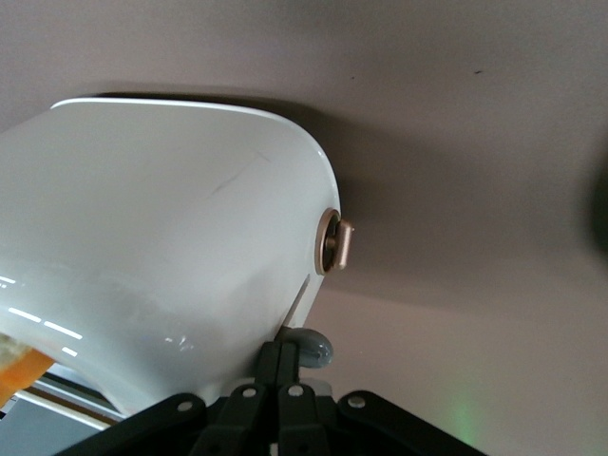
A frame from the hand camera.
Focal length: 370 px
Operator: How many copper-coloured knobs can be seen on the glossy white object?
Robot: Just one
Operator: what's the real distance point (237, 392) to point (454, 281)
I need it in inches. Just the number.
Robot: 7.7
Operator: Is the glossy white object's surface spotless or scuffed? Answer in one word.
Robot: Scuffed
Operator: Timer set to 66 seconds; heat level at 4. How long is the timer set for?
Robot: 66 seconds
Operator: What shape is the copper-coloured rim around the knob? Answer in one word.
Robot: Round
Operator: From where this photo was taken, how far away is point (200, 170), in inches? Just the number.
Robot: 6.5
